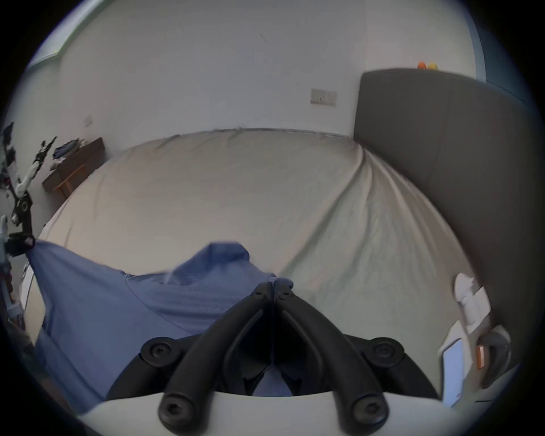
Say the depth of pixel 271,173. [mm]
It's roughly 497 mm from the lens.
Tell me how far into the scene pixel 302,268 sits, measured from the camera. [mm]
About 258 mm from the camera.
What depth would a depth sensor at the camera report for pixel 234,211? [mm]
359 mm or so.
